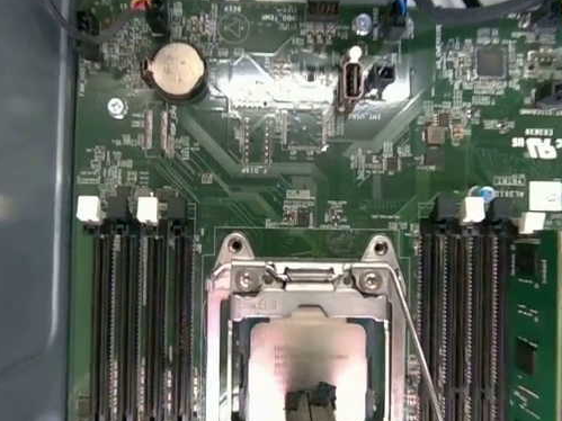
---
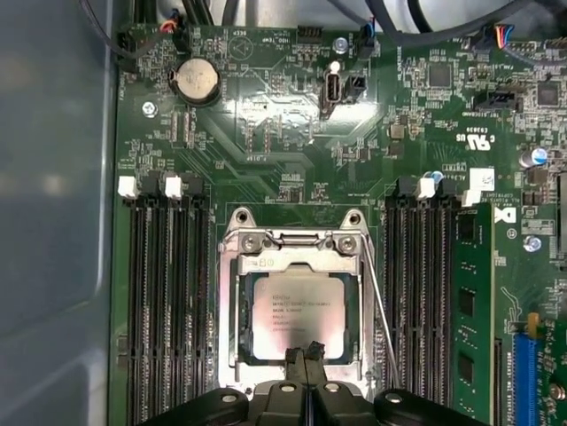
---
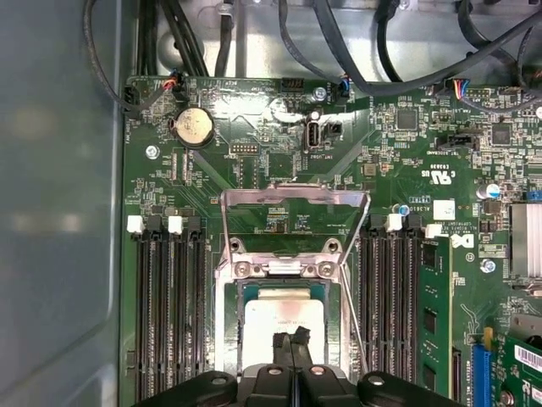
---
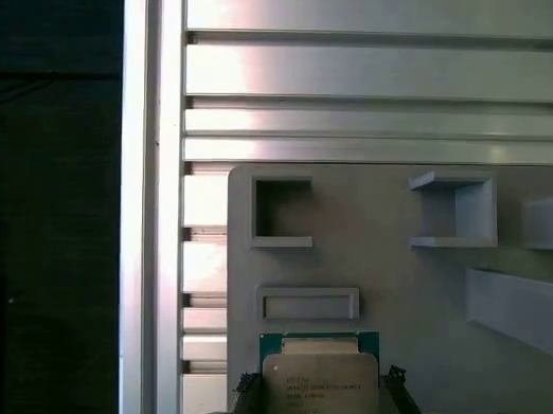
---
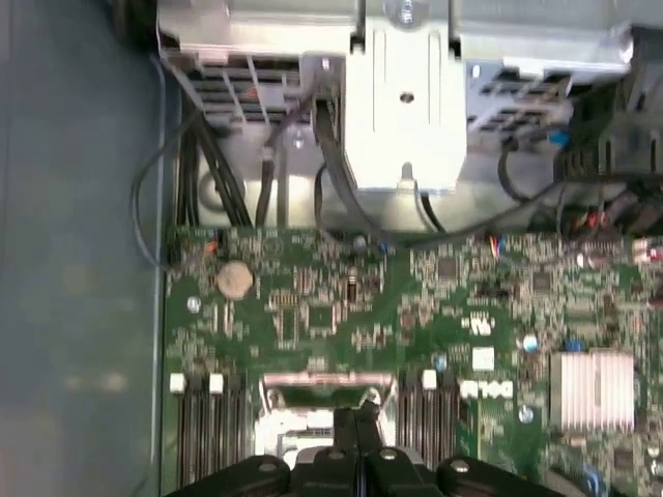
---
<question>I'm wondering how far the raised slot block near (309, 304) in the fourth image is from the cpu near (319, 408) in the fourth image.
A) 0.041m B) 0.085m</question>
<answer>B</answer>
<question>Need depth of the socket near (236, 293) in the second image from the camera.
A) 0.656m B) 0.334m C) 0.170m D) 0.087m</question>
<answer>C</answer>
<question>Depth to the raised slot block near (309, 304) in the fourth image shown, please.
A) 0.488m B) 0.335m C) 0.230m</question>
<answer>C</answer>
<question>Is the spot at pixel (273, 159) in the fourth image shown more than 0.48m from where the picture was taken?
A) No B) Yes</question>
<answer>A</answer>
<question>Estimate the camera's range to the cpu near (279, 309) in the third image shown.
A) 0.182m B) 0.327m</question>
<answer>A</answer>
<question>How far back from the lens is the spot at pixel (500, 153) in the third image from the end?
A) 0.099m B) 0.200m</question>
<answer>B</answer>
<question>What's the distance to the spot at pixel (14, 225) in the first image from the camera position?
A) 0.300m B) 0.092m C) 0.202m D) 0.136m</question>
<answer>D</answer>
